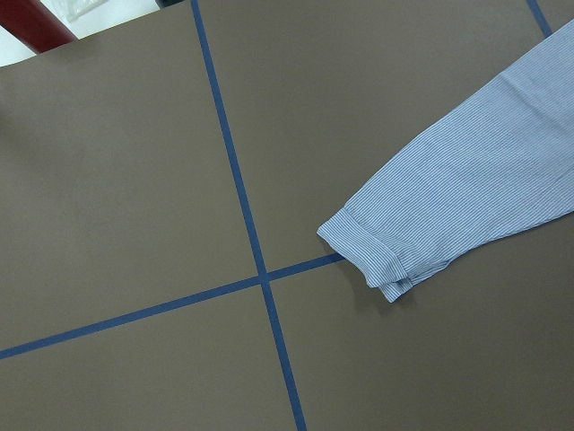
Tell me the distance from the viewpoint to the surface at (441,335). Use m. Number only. 0.436
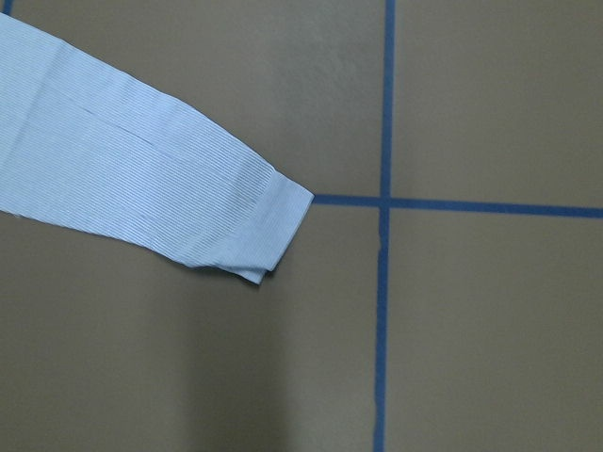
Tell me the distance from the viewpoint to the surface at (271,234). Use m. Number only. 0.411
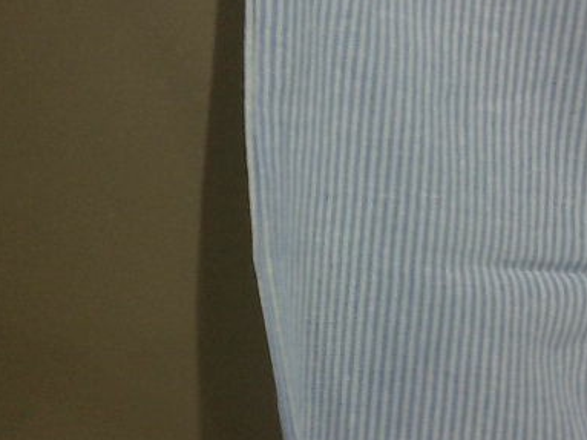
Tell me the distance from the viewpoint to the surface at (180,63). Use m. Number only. 0.165
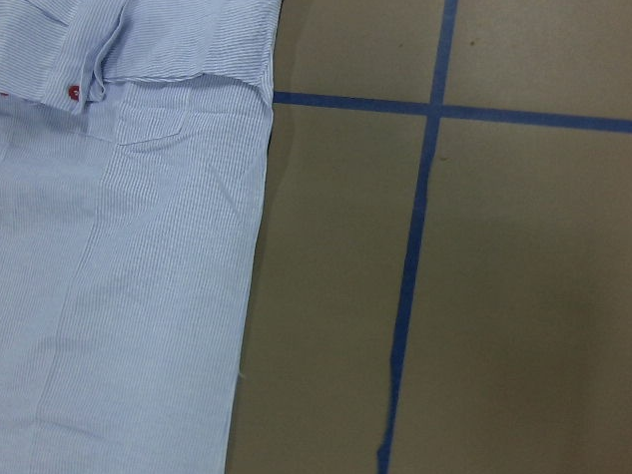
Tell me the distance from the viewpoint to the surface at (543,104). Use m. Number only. 0.336
